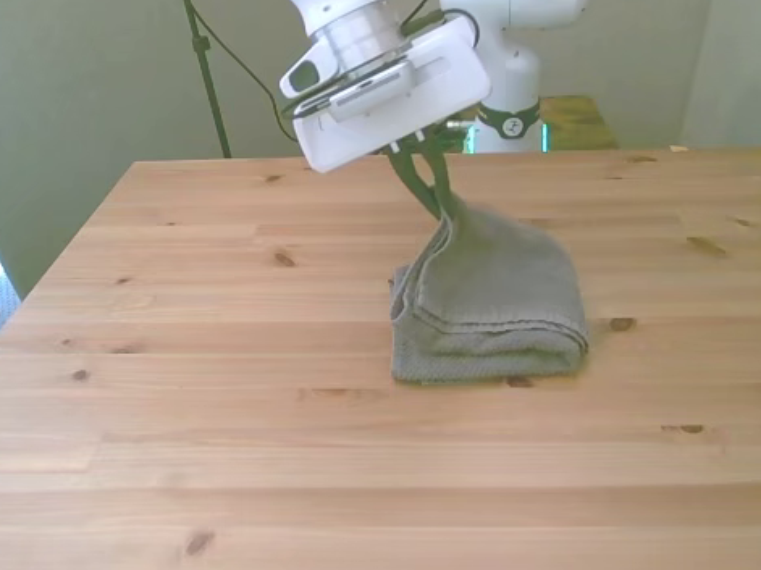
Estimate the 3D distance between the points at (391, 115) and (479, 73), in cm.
9.3
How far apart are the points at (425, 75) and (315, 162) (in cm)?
14.1
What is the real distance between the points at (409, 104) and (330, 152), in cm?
9.4
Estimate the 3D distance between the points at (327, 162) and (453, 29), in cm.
18.0
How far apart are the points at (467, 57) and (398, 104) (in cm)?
8.0
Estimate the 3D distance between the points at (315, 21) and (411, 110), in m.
0.12
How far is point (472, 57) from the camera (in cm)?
60.5
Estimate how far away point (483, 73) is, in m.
0.61
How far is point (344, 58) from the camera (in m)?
0.59
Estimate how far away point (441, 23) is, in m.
0.61
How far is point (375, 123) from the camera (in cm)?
63.1
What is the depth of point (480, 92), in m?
0.61
